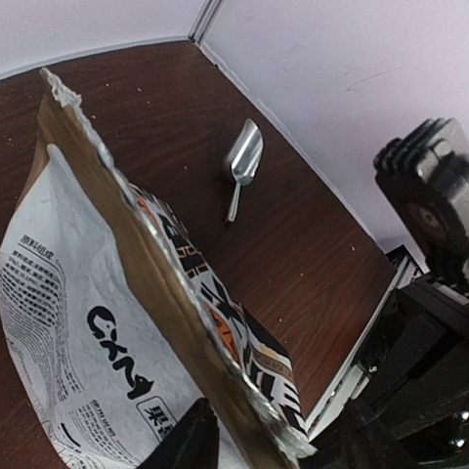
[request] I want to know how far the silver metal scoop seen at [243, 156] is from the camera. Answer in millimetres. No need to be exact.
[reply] 489 millimetres
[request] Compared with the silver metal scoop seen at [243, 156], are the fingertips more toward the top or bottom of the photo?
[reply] Bottom
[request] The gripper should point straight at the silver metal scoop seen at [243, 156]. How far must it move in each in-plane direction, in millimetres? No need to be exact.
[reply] Left: 57 millimetres, up: 7 millimetres
